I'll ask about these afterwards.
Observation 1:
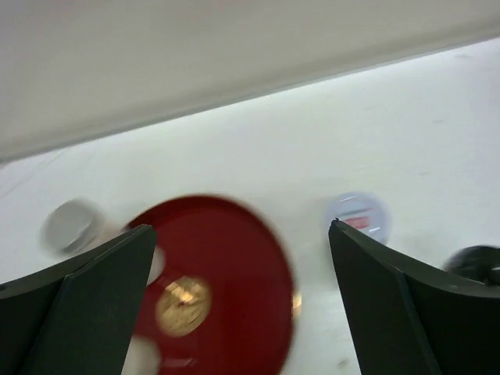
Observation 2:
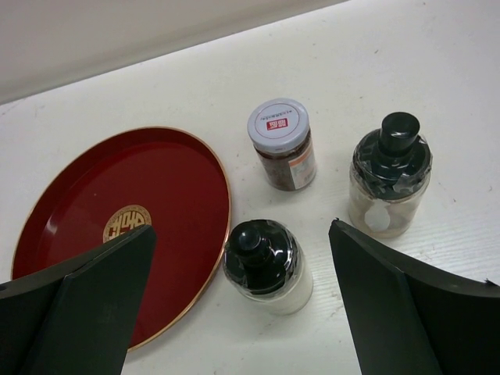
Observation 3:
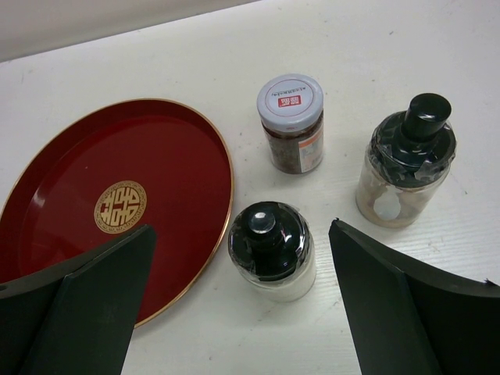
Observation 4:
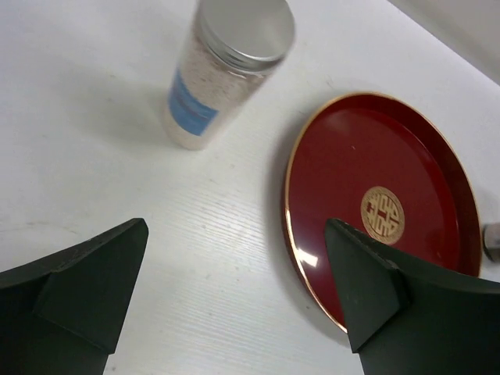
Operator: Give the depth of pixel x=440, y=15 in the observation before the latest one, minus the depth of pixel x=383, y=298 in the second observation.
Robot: 13 inches
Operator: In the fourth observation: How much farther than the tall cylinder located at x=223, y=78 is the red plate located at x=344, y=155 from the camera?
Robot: 7 inches
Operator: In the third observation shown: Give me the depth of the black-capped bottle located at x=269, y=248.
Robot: 8 inches
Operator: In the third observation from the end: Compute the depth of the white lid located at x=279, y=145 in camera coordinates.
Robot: 11 inches
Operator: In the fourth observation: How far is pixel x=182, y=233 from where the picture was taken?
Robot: 11 inches
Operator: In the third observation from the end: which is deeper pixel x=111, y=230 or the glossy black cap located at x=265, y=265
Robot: pixel x=111, y=230
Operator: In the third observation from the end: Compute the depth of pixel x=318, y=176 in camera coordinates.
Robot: 15 inches
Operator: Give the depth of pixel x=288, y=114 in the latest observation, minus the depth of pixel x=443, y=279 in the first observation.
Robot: 11 inches
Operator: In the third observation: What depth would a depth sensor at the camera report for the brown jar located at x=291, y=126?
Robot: 11 inches
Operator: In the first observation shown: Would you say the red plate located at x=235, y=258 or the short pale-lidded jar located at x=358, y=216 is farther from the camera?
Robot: the red plate
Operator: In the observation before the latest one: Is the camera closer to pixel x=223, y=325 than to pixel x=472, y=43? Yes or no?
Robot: yes
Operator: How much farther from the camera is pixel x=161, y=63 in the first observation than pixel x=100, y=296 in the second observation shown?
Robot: 16 inches
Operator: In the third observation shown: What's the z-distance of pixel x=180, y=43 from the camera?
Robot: 20 inches
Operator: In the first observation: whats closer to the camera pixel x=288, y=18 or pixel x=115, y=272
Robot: pixel x=115, y=272
